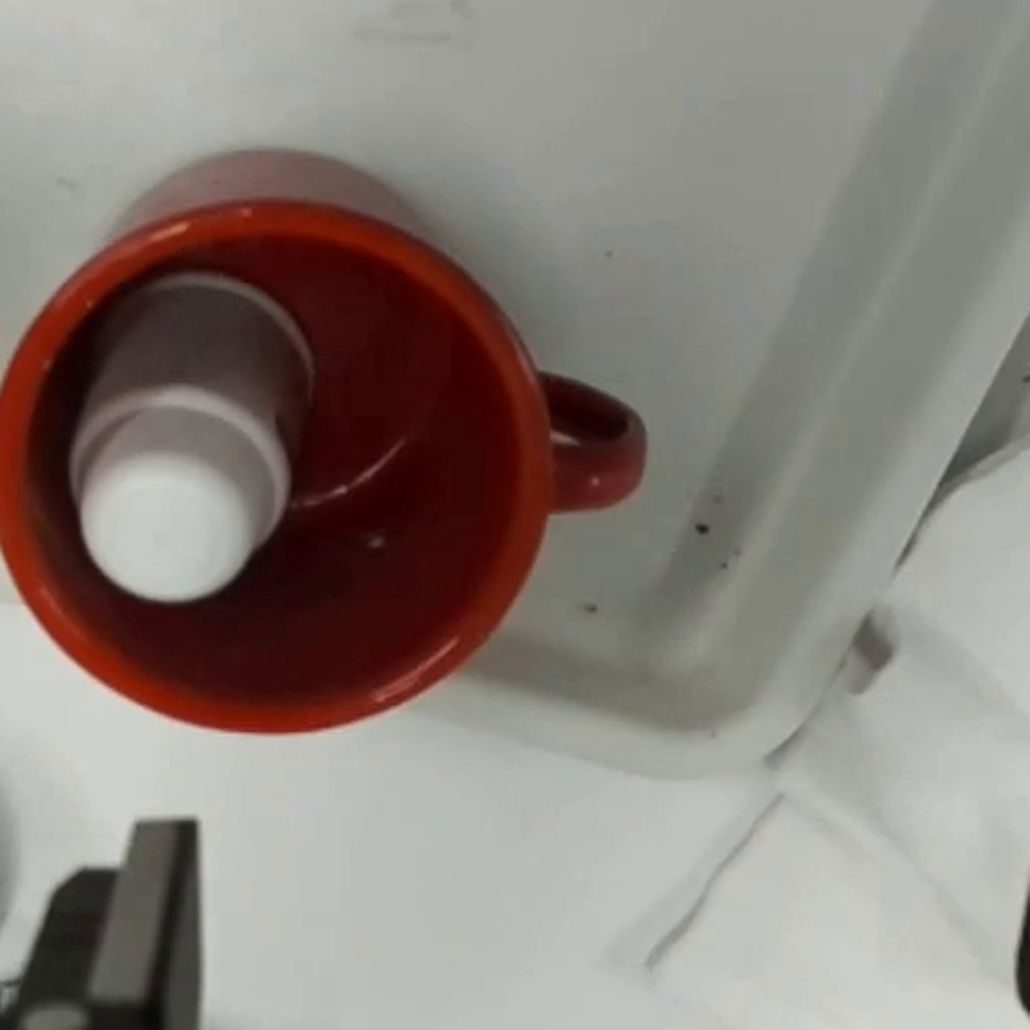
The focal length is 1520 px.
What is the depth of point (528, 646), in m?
0.344
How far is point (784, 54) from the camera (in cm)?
29.0
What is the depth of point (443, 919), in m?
0.390
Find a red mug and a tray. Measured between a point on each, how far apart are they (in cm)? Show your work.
Red mug: at (460, 445), depth ~ 28.3 cm
Tray: at (745, 156), depth ~ 29.8 cm
Offset across the image ~ 8.3 cm
Depth offset = 29.8 - 28.3 = 1.5 cm
Distance = sqrt(offset across the image**2 + depth offset**2) = sqrt(8.3**2 + 1.5**2) = 8.4 cm
